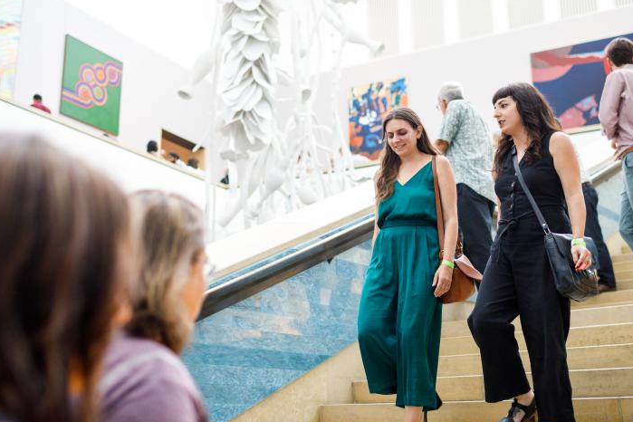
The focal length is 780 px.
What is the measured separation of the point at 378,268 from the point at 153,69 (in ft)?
43.6

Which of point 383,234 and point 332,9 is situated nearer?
point 383,234

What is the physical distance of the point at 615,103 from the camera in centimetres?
434

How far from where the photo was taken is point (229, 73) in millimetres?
6132

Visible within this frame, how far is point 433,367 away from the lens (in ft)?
10.2

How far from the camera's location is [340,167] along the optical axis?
743 centimetres

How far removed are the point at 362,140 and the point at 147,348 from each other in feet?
52.0

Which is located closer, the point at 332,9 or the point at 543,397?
the point at 543,397

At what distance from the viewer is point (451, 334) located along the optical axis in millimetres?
4323

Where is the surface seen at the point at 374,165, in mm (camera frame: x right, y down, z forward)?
(924, -730, 12420)

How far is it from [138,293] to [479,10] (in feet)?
53.2

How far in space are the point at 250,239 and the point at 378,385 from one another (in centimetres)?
98

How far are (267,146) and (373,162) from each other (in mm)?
6897

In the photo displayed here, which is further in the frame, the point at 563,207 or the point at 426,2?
the point at 426,2

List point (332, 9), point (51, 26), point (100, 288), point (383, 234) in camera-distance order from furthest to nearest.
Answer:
point (51, 26) > point (332, 9) > point (383, 234) > point (100, 288)

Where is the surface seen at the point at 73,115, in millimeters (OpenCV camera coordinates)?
(-4238, -1670, 13572)

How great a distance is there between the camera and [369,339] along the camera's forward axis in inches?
124

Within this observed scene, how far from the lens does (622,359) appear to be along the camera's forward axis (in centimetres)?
348

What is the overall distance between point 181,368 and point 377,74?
16.5m

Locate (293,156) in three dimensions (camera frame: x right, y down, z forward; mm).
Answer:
(-193, -468, 6643)

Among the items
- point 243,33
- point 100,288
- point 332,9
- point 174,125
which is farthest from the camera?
point 174,125

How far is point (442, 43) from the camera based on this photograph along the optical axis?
16.6m

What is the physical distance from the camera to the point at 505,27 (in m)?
15.9
